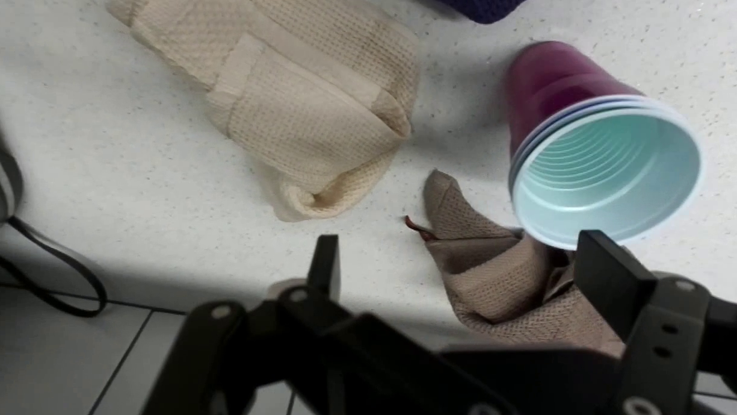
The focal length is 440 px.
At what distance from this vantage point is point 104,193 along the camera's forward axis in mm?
461

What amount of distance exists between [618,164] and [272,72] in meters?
0.227

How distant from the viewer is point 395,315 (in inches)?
20.71

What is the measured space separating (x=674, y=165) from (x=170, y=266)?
50.0cm

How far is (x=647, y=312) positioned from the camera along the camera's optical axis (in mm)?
96

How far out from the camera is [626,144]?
0.809 feet

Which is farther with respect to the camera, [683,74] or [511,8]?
[683,74]

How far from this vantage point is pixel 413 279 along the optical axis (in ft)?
1.578

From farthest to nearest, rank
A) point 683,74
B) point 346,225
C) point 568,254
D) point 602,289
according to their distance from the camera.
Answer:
1. point 346,225
2. point 568,254
3. point 683,74
4. point 602,289

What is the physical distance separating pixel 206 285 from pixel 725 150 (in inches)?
20.96

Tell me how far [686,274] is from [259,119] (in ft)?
1.368

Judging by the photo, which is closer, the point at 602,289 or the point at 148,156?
the point at 602,289

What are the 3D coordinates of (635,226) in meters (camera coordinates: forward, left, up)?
(0.243, -0.148, -0.011)

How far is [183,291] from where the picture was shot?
55.3cm

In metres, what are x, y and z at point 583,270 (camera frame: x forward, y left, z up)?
(0.152, -0.075, -0.022)

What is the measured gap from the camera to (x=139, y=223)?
19.05 inches

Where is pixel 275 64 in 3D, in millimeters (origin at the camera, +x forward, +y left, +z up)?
(304, 64, 99)

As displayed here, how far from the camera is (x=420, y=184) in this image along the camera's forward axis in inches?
15.72

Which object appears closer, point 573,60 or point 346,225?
point 573,60

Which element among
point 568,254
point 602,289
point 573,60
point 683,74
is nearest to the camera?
point 602,289

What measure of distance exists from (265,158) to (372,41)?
11.5 cm

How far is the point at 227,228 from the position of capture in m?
0.470

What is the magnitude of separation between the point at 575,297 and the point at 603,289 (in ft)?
0.935
